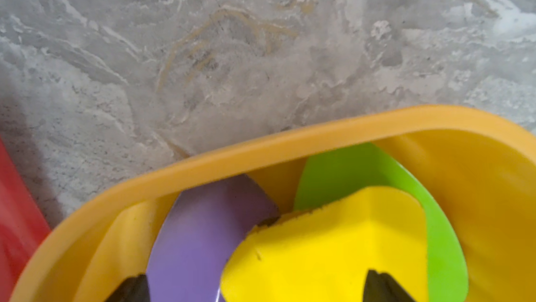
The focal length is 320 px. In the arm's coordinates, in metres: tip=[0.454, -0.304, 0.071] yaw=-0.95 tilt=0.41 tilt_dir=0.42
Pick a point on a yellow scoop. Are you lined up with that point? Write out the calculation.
Yellow scoop: at (295, 274)
Going straight down, the gripper lands at: (253, 264)
Gap right in the picture ~ 0.013 m
Gap up in the picture ~ -0.003 m
Picture right, in the arm's axes = (cos(yaw), sin(yaw)) = (cos(-0.95), sin(-0.95)) = (0.582, -0.813)
Picture up, in the arm's axes = (-sin(yaw), cos(yaw)) = (0.813, 0.582)
Move = gap right * picture right + gap up * picture up = 0.013 * (0.582, -0.813) + (-0.003) * (0.813, 0.582) = (0.005, -0.012) m
Goal = tip + move = (0.454, -0.304) + (0.005, -0.012) = (0.459, -0.316) m
Distance to move = sqrt(0.005**2 + (-0.012)**2) = 0.013 m
Lined up (within 0.02 m)? 0.013 < 0.02, so yes
